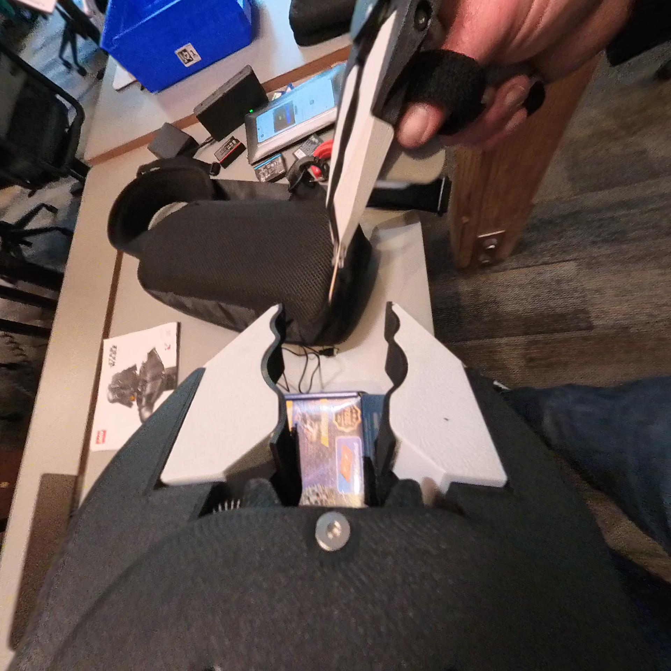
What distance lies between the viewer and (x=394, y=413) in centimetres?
7.6

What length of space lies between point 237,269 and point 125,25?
0.73 meters

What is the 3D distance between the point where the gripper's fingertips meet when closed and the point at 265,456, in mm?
96

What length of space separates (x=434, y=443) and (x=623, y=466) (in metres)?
0.48

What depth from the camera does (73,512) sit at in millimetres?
465

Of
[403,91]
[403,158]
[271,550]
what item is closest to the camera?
[271,550]

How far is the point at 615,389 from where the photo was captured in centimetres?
45.2

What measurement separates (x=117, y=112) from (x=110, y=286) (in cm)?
47.6

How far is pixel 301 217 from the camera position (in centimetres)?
33.5

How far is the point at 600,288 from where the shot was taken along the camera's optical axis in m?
0.93

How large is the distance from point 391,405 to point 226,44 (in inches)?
32.32

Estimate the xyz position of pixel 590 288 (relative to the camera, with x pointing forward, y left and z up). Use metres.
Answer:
(0.944, -0.855, 0.158)

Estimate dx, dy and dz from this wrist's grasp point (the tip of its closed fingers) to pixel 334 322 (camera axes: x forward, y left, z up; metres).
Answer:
(0.171, 0.002, 0.000)

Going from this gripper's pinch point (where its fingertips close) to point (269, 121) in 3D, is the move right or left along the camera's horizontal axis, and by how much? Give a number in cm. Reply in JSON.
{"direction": "left", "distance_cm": 11.7}

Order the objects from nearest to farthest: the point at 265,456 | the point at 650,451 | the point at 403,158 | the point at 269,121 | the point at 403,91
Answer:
1. the point at 265,456
2. the point at 403,91
3. the point at 403,158
4. the point at 650,451
5. the point at 269,121

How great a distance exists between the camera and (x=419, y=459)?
65mm

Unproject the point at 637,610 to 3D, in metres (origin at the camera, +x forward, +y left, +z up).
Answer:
(0.363, -0.389, -0.355)

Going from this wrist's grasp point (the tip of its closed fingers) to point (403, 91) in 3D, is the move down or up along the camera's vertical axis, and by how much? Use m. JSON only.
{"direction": "up", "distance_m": 0.100}

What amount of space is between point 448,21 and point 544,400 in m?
0.66

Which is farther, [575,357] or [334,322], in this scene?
[575,357]

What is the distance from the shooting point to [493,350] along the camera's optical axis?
0.99 m

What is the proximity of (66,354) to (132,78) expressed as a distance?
0.69m

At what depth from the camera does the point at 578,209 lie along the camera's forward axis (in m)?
1.01

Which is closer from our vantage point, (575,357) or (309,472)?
(309,472)

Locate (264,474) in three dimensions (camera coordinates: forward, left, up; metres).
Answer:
(0.070, 0.018, -0.035)

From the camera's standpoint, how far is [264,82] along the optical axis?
0.54 m

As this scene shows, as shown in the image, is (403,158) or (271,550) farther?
(403,158)
